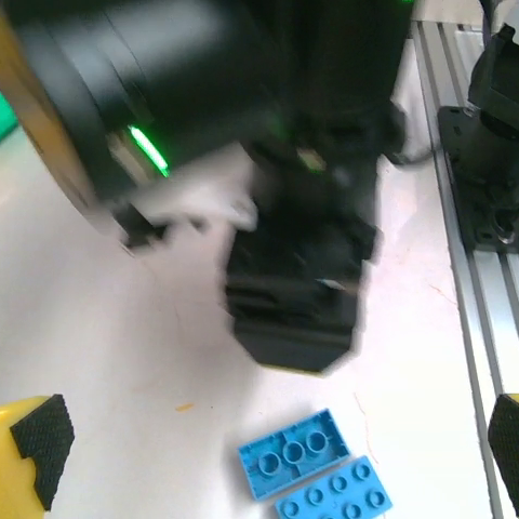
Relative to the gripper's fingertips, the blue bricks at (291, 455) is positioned 11 millimetres to the right, 150 millimetres down and 113 millimetres forward.
